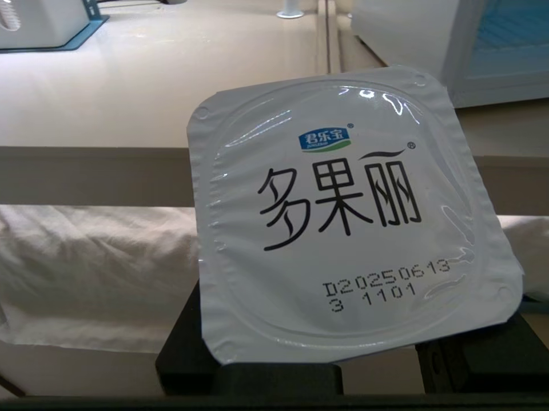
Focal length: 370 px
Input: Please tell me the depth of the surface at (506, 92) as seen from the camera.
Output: 43.7 centimeters or so.
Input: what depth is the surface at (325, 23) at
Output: It's about 66.3 centimeters away.
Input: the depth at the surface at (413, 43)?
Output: Its depth is about 45.2 centimeters.
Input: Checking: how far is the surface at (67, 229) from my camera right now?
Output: Roughly 80.6 centimeters from the viewpoint.
